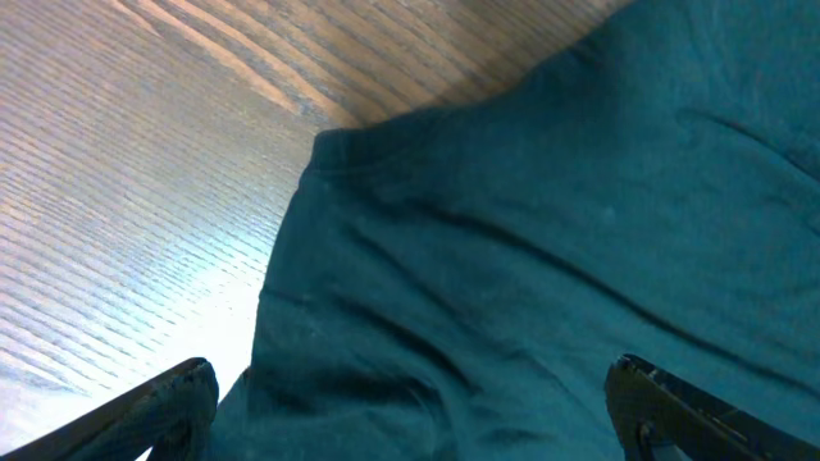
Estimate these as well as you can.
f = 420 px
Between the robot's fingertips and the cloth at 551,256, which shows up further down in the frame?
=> the robot's fingertips
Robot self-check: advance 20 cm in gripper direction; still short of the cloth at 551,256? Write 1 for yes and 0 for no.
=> 0
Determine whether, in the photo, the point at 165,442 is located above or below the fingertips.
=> below
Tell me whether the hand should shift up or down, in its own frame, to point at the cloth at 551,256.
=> down
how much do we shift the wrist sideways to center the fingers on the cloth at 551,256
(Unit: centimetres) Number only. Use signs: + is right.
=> 8.1
